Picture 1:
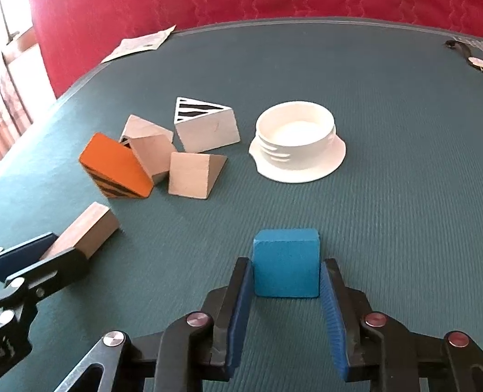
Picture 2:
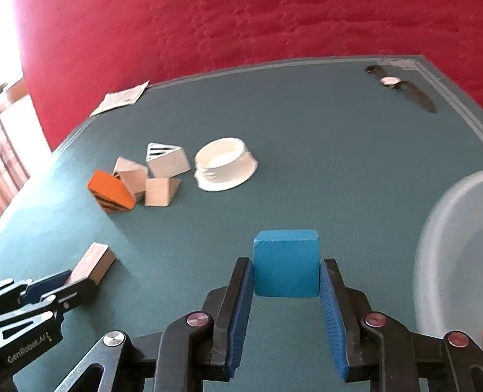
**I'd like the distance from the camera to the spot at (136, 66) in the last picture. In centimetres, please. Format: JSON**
{"value_cm": 63.7}

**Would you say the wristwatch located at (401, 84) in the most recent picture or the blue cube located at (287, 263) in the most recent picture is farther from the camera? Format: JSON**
{"value": "wristwatch"}

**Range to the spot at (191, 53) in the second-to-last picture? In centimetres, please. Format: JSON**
{"value_cm": 37.3}

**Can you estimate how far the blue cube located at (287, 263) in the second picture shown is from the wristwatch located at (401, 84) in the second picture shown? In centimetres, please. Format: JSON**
{"value_cm": 37.5}

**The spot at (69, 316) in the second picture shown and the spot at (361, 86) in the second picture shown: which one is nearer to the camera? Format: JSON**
{"value": "spot at (69, 316) in the second picture shown"}

